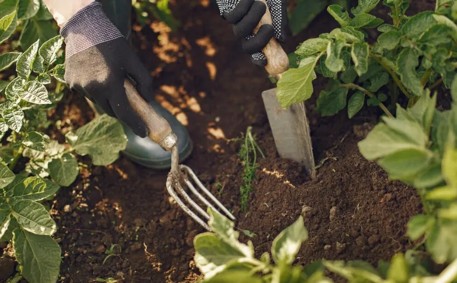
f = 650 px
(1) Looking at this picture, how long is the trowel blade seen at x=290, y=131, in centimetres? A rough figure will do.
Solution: Around 15 cm long.
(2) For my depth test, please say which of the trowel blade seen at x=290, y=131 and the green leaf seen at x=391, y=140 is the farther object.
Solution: That's the trowel blade.
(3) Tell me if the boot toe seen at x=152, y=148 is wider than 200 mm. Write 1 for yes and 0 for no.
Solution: 0
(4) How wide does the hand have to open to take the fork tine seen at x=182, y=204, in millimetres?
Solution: That'd be about 7 mm.
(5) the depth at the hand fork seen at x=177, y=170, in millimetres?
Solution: Somewhere near 960 mm.
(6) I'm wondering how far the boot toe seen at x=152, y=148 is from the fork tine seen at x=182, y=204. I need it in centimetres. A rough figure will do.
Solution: It comes to 18 cm.
